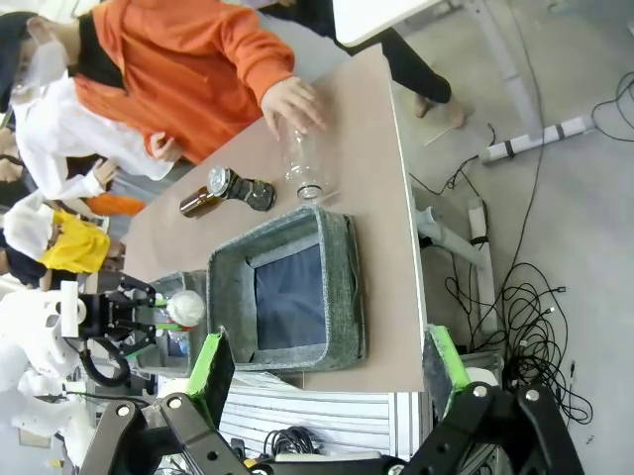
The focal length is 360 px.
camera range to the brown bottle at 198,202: 84.5 centimeters
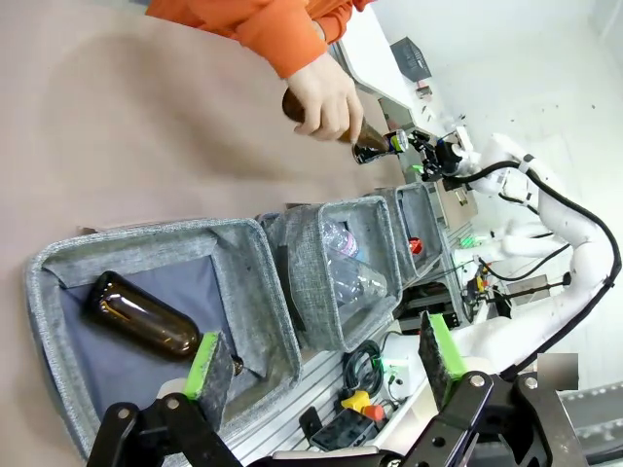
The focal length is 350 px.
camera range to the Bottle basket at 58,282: 27.4 centimeters
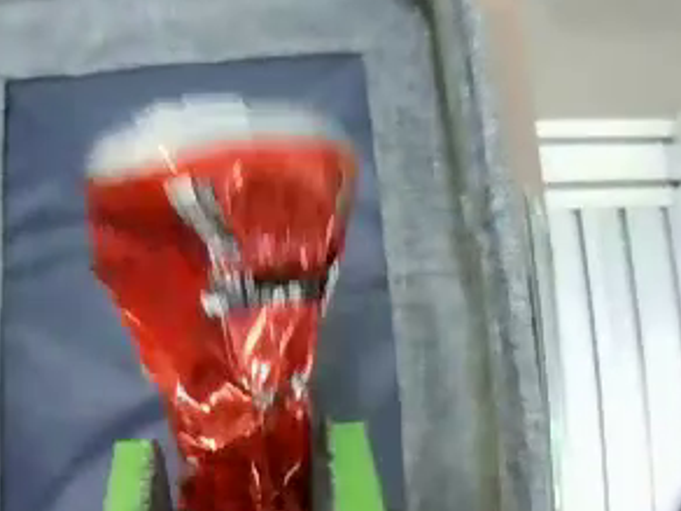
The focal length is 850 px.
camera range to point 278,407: 14.9 centimeters
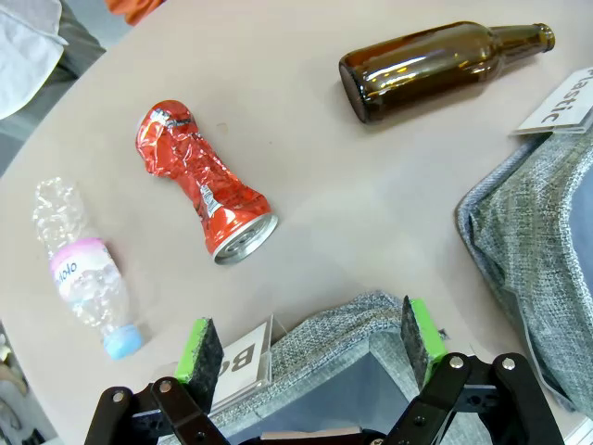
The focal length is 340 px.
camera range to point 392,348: 21.8 centimeters
